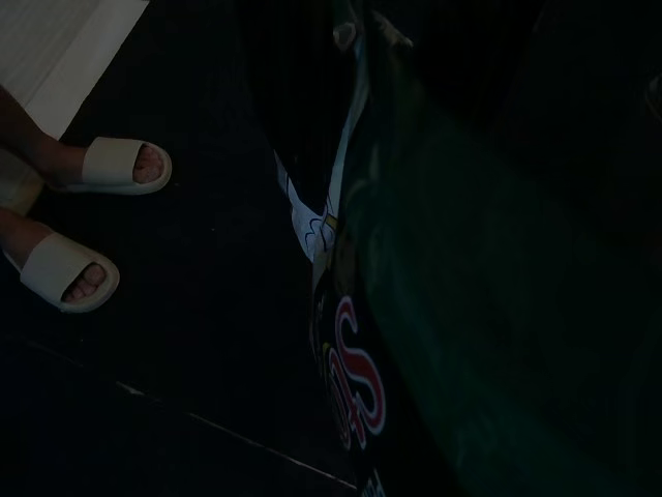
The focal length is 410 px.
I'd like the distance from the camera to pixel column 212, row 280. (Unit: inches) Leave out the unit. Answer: 22.6
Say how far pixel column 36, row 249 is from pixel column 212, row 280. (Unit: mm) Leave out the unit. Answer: 255
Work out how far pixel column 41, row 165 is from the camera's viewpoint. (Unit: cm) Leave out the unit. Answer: 61.3
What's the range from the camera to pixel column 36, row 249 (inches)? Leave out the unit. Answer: 22.7
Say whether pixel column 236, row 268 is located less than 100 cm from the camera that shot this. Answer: yes
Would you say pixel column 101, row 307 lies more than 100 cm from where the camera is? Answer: no
